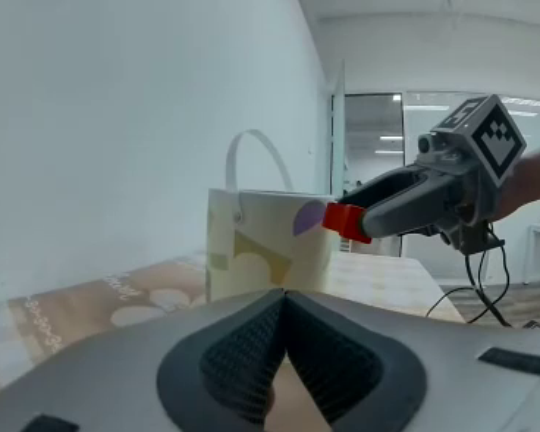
Input: Check which of the spot at (204, 200) and the spot at (433, 290) is farther from the camera.
Output: The spot at (204, 200).
Input: Need depth of the spot at (376, 90) from the camera.
Output: Approx. 2.28 m.
Input: Guess how far the spot at (411, 97) is from the lens.
Output: Approx. 2.18 m.
Input: How much distance separates the camera from the spot at (335, 147)?
Output: Approx. 2.47 m.
